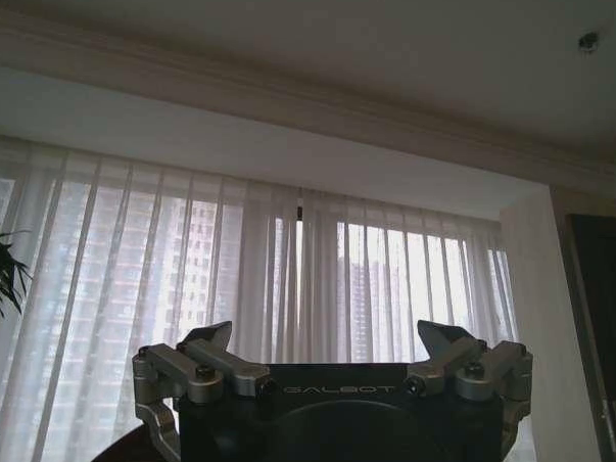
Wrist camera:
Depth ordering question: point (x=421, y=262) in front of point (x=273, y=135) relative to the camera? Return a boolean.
False
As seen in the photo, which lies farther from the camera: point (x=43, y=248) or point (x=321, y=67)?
Point (x=43, y=248).
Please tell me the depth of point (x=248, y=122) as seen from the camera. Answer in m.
1.91 metres.
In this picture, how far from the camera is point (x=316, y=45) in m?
1.76 metres.
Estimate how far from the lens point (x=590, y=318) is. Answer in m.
2.09 metres.
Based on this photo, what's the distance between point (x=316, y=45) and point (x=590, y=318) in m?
1.94 metres.
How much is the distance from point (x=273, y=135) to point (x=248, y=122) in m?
0.16 metres.
